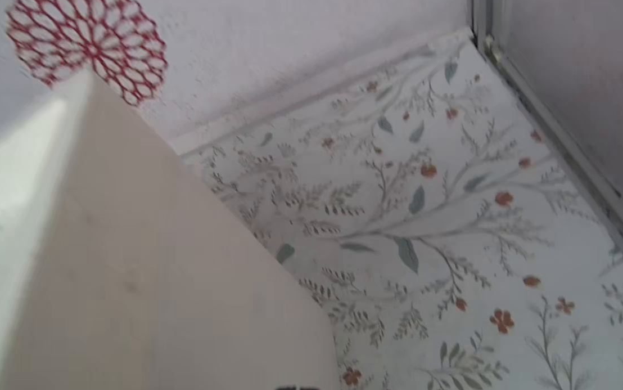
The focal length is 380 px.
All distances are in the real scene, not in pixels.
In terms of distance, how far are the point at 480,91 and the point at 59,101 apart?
412 millimetres

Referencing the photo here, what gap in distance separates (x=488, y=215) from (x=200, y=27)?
37.9 cm

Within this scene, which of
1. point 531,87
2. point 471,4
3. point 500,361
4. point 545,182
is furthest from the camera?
point 471,4

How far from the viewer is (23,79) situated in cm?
46.6

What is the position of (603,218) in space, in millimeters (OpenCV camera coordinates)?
(240, 18, 321)

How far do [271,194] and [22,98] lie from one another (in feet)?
1.158

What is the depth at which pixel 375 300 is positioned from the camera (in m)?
0.350

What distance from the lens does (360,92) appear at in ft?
1.623

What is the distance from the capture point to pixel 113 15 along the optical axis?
1.416 ft

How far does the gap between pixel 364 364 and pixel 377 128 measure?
0.812 ft

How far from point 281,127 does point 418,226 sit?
23.0 cm

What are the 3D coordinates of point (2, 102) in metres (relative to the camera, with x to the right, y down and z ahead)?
(-0.408, -0.113, 0.483)

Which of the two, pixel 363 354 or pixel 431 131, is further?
pixel 431 131

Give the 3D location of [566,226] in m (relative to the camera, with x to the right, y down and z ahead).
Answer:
(0.215, 0.025, 0.327)

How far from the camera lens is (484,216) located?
356mm

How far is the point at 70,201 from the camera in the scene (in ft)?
0.365

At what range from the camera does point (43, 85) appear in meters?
0.478

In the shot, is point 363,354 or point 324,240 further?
point 324,240

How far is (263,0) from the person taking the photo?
1.479 feet

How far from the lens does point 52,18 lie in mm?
422

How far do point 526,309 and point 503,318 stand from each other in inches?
0.70

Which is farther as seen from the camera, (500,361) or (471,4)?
(471,4)

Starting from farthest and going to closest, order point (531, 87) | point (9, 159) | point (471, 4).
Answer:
1. point (471, 4)
2. point (531, 87)
3. point (9, 159)
